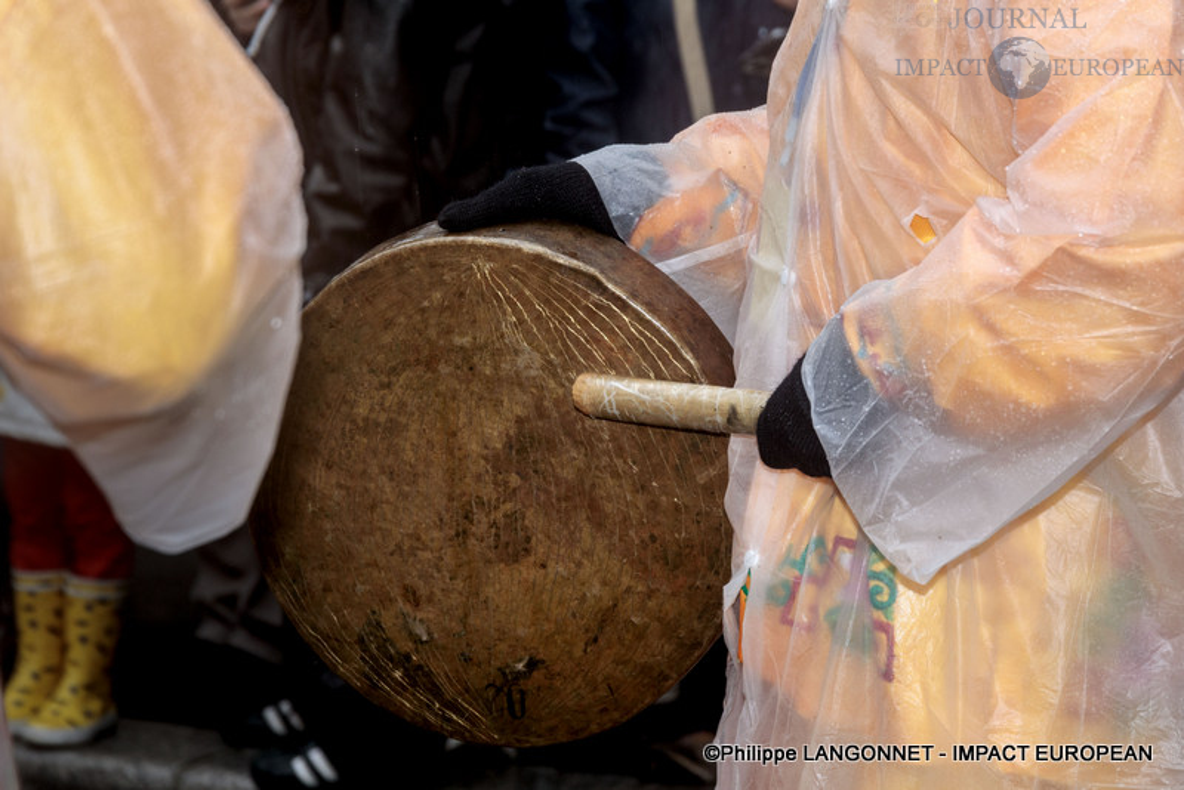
the yellow rain boot @ (83, 667) compared to the black glove @ (533, 200), nearer	the black glove
measured depth of the large wooden drum @ (496, 485)	174 centimeters
pixel (207, 161) camera range	133 centimeters
the wooden drumstick @ (669, 403) depth from viewpoint	158 centimeters
point-to-point distance the large wooden drum @ (496, 485)–the yellow rain boot @ (83, 667)	127 centimeters
